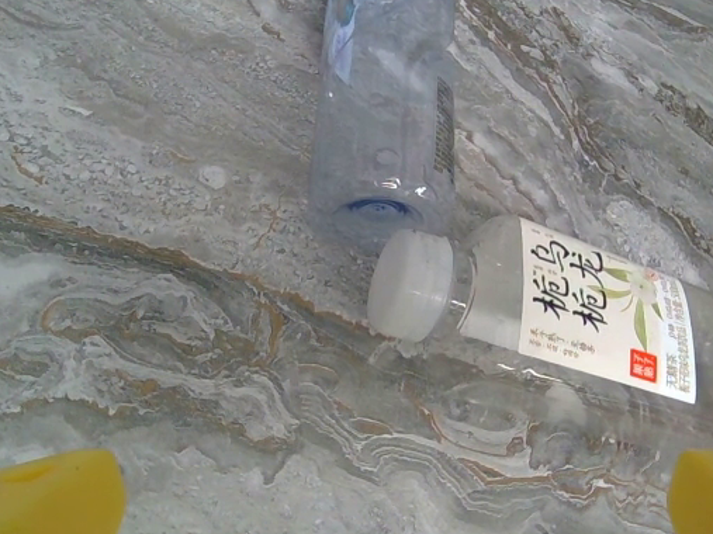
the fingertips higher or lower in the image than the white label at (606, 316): lower
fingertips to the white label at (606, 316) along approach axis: 11 cm
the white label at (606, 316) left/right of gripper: right
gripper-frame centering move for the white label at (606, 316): 8 cm to the right, then 3 cm down
